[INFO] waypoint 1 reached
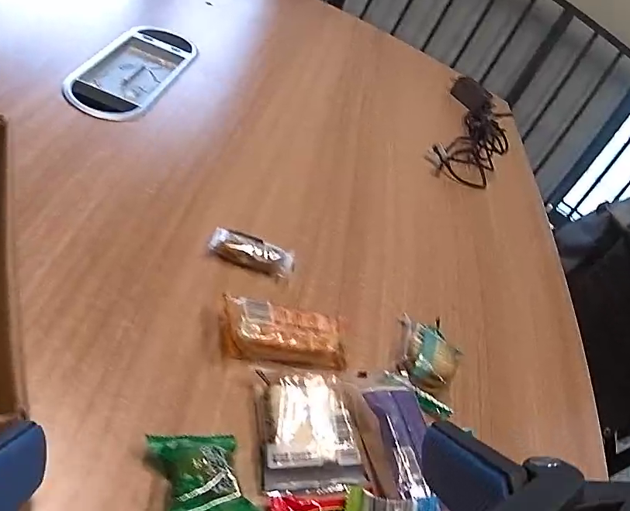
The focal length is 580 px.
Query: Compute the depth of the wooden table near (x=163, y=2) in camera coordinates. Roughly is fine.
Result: Approximately 31 in.
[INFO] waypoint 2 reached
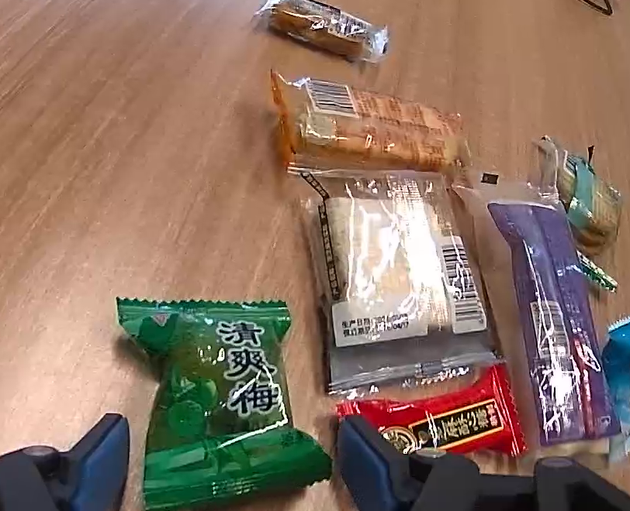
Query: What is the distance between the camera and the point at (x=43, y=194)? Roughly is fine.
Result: Approximately 8 in.
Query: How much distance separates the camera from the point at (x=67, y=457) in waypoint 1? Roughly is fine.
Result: Approximately 11 in.
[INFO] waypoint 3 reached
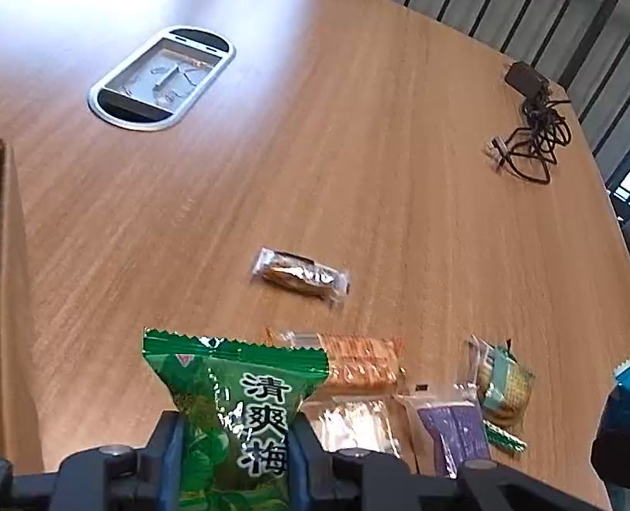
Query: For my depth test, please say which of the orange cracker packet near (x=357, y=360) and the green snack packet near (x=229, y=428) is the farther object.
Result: The orange cracker packet.
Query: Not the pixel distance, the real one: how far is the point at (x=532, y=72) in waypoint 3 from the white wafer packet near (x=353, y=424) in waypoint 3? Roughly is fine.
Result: Approximately 32 in.
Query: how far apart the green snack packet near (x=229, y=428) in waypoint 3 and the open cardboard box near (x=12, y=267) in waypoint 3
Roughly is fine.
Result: Approximately 6 in.
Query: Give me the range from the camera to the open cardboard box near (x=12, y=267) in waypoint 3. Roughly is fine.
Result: Approximately 9 in.
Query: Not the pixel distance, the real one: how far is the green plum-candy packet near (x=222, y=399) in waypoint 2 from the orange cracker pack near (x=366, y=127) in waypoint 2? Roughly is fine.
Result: Approximately 5 in.
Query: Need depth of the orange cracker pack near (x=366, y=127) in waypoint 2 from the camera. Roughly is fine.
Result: Approximately 9 in.
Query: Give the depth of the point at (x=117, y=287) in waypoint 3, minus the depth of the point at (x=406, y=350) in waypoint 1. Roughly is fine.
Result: -4 in.
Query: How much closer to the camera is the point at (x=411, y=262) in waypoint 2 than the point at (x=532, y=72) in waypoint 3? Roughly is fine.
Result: 28 in.
